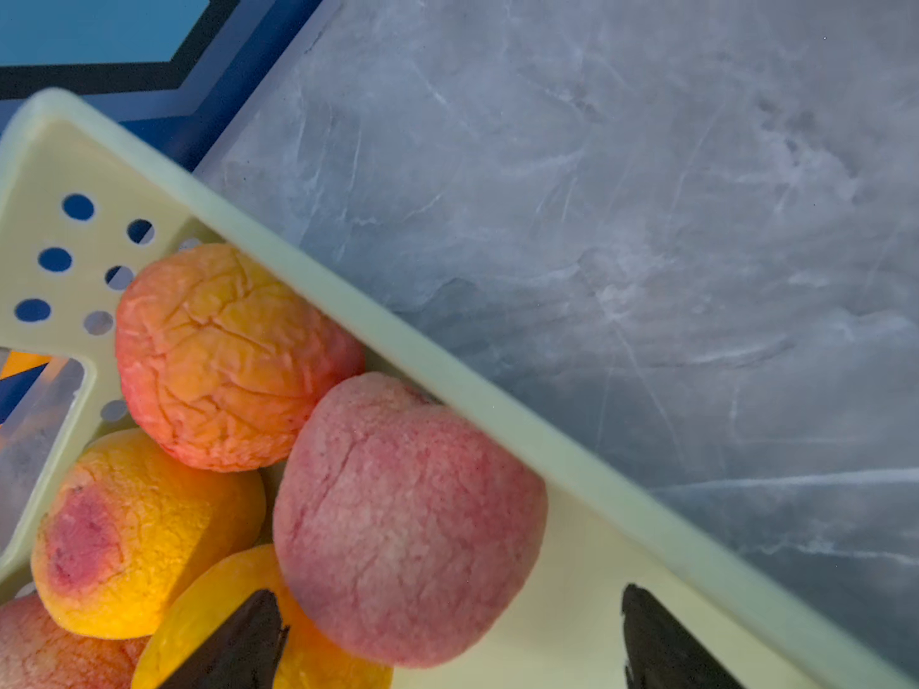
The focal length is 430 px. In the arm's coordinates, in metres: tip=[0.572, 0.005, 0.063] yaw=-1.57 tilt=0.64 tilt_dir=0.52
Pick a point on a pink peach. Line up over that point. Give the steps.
Pink peach: pixel (408, 521)
Where the gripper would land: (451, 613)
Gap right in the image ≈ -0.004 m
Gap up in the image ≈ 0.021 m
Image right, in the arm's axes = (cos(yaw), sin(yaw)) = (cos(-1.57), sin(-1.57)) = (0.001, -1.000)
Image up, in the arm's axes = (-sin(yaw), cos(yaw)) = (1.000, 0.001)
Move = gap right * image right + gap up * image up = -0.004 * (0.001, -1.000) + 0.021 * (1.000, 0.001) = (0.021, 0.004) m
Target = tip + move = (0.572, 0.005) + (0.021, 0.004) = (0.593, 0.009) m
Length of the move = sqrt(0.021^2 + 0.004^2) = 0.021 m
Already lined up (within 0.02 m)? 0.021 >= 0.02, so no
